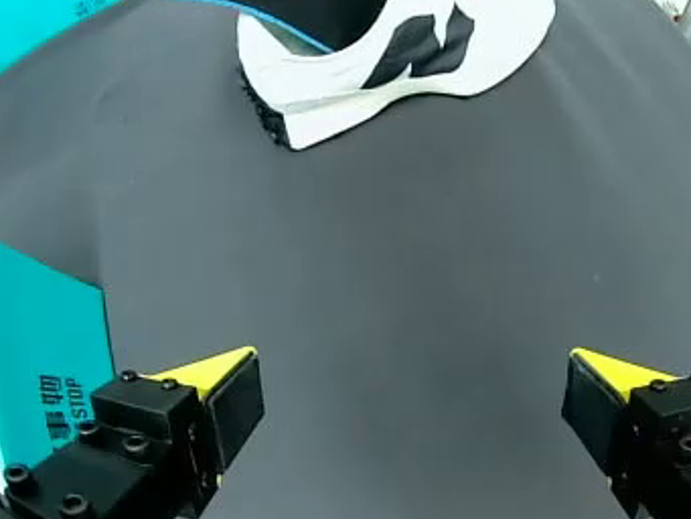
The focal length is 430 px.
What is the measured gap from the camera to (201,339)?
1.022 ft

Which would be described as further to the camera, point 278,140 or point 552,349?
point 278,140

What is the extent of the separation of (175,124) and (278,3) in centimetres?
17.7

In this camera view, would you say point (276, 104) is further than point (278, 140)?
No

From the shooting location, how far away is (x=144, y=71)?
401mm

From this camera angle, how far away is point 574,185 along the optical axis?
0.30 meters

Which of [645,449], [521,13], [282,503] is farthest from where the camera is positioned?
[521,13]

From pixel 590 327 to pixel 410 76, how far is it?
0.23m

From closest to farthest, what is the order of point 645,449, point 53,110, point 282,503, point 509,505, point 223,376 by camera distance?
point 645,449, point 223,376, point 509,505, point 282,503, point 53,110

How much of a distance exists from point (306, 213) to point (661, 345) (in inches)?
11.59

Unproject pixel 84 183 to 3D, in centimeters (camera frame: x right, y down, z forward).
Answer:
(-26.8, -6.4, 37.1)

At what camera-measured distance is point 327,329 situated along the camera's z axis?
11.86 inches

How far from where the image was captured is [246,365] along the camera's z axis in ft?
0.34

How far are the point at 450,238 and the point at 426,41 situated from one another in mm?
148

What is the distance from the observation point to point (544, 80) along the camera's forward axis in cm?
33.1

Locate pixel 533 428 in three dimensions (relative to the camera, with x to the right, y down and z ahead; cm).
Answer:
(12.4, 12.2, 26.1)

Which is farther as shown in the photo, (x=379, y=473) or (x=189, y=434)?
(x=379, y=473)

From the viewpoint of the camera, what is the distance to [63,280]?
0.28 meters

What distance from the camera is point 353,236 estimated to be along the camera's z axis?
317 millimetres

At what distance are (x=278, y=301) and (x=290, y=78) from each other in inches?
6.27

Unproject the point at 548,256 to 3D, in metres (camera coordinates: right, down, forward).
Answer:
(0.148, 0.001, 0.291)

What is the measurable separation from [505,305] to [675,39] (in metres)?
0.37

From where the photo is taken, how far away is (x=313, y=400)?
289 millimetres
